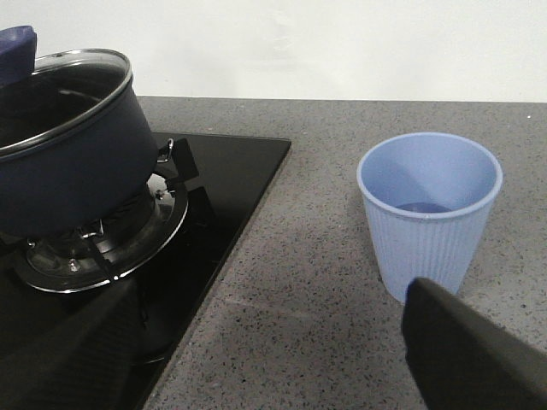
Estimate the light blue cup located at (430, 185)'s real width, not how big it looks in the image. Roughly is fine.
Answer:
7 cm
